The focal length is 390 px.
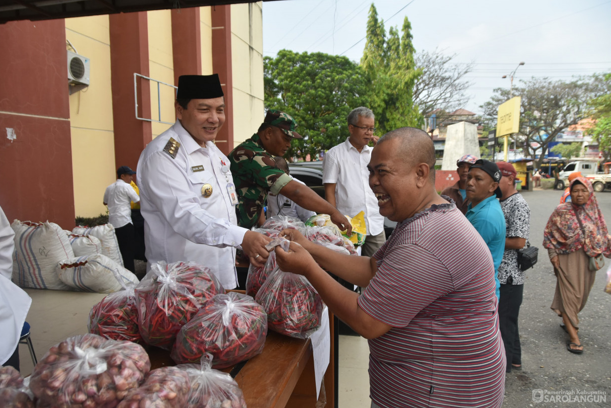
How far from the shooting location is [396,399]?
144 centimetres

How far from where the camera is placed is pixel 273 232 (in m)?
2.11

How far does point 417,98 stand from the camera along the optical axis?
29371mm

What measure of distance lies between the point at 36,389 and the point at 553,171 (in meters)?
43.2

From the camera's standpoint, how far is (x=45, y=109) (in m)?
4.36

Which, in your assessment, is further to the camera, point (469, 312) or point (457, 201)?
point (457, 201)

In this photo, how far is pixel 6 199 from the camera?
398 cm

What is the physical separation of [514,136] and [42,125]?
39.9 meters

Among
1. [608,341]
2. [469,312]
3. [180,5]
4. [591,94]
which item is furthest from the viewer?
[591,94]

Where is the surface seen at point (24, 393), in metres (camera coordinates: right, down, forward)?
(-0.69, 0.47, 0.97)

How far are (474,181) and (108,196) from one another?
17.1 feet

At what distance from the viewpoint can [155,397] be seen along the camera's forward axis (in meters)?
0.93

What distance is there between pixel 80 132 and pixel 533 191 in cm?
2492

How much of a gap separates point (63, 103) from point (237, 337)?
14.6 feet

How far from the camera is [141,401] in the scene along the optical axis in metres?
0.92

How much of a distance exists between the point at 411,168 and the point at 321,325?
2.89ft

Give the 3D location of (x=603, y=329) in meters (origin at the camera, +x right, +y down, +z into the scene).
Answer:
(3.44, 1.45, 4.55)

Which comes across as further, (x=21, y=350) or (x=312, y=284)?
(x=21, y=350)

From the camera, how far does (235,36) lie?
11283 mm

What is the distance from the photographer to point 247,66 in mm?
12197

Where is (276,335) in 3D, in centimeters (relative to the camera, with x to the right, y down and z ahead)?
(-12, 57, 170)

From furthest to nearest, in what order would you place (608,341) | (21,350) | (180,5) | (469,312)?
(608,341) > (21,350) > (180,5) > (469,312)

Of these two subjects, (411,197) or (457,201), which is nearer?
(411,197)
